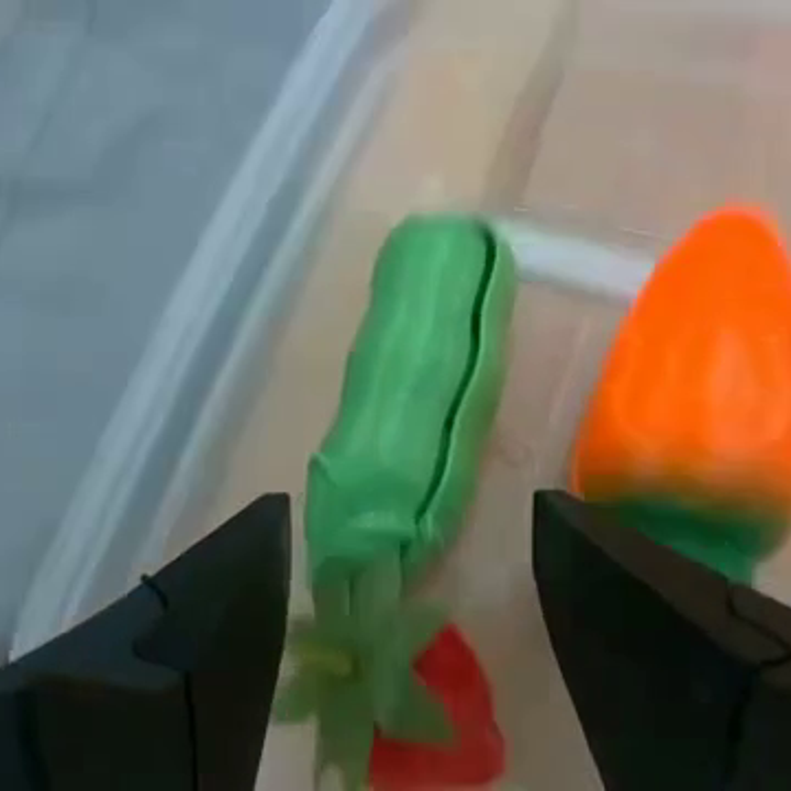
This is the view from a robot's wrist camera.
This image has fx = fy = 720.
Operator: What's the range from the camera to the green pod @ (394, 464)?
Options: 87 millimetres | 134 millimetres
Robot: 134 millimetres
Operator: How wide is the green pod @ (394, 464), so I know how far to open the claw?
Options: 31 millimetres | 244 millimetres | 123 millimetres | 62 millimetres
Robot: 31 millimetres
